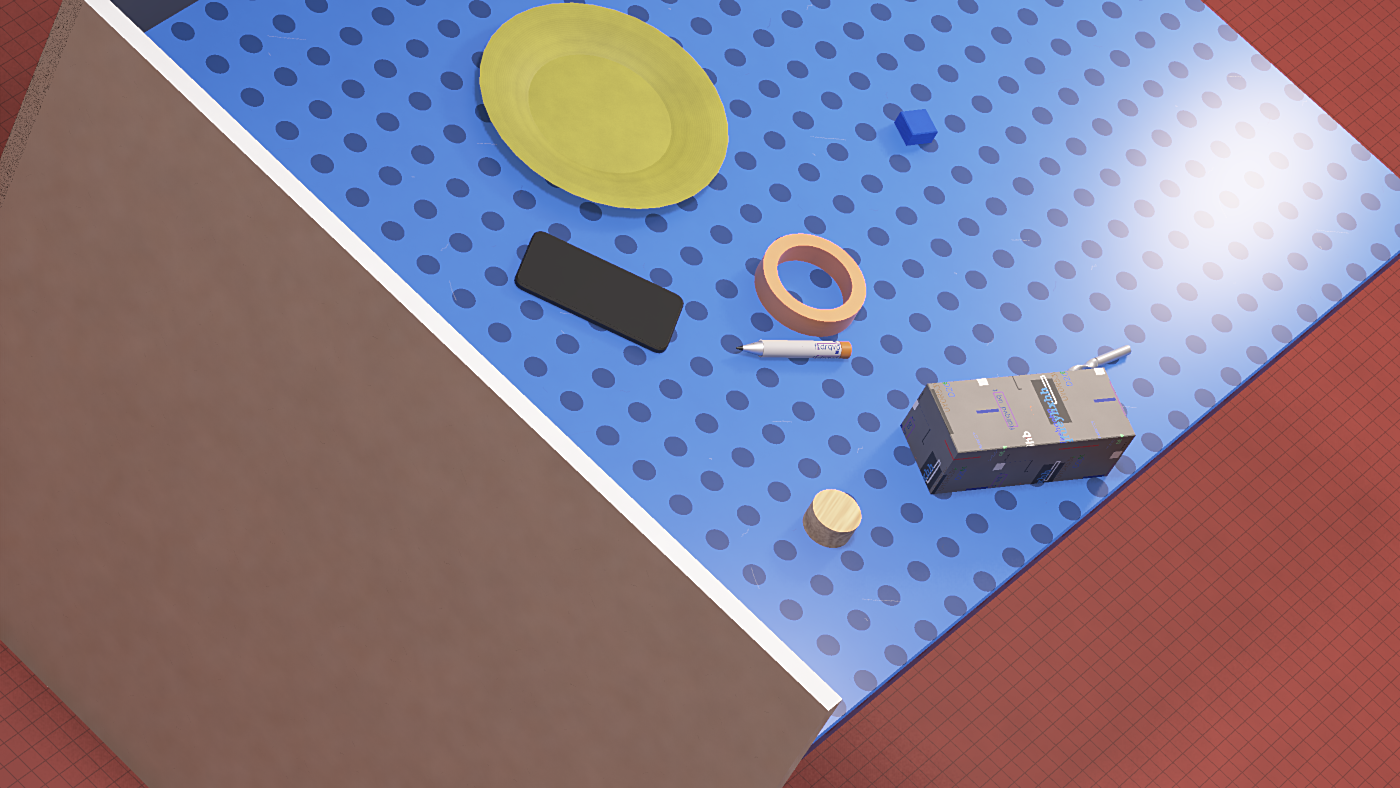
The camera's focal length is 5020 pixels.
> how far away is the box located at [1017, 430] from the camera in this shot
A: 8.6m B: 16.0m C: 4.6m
C
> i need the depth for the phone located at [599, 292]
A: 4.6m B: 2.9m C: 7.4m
A
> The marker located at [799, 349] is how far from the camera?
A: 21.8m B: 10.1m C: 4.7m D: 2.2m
C
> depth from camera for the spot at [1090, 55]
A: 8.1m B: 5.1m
B
